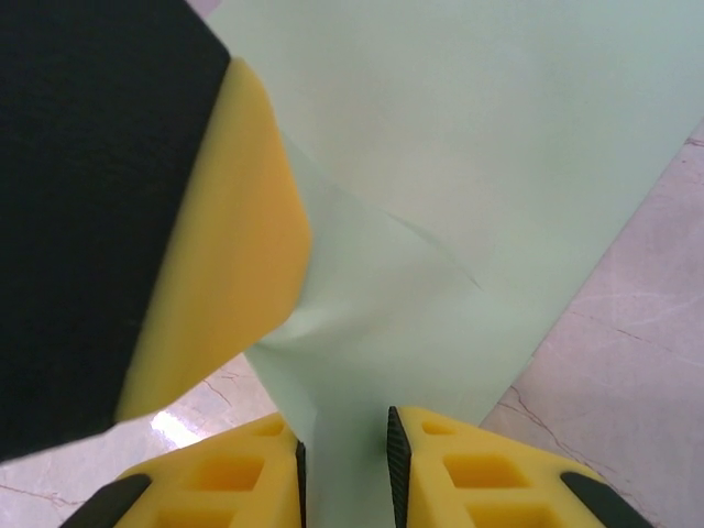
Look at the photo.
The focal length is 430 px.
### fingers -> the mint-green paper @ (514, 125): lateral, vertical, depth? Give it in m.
right: 0.042, up: 0.055, forward: 0.051

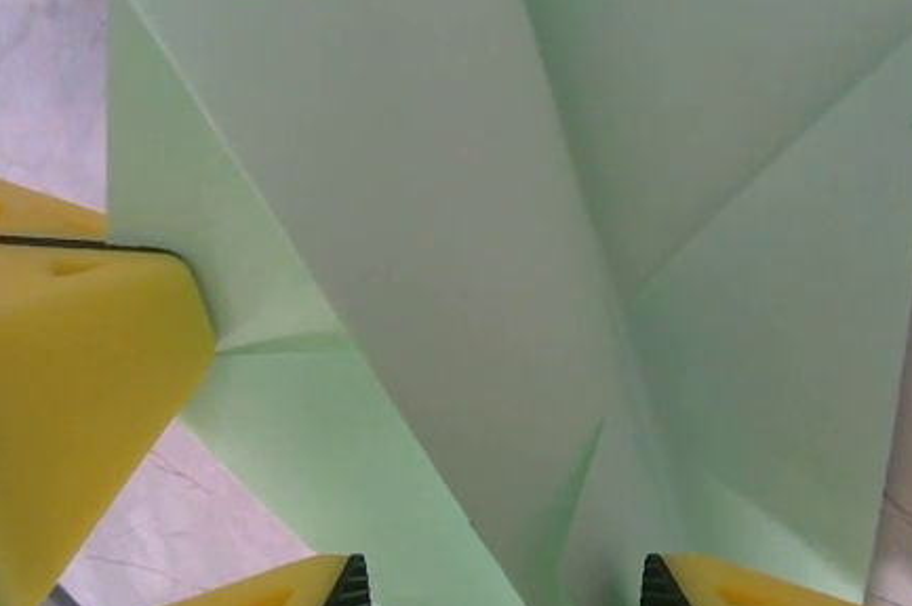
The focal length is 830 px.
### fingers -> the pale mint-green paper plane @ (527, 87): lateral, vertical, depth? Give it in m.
right: 0.003, up: 0.049, forward: 0.034

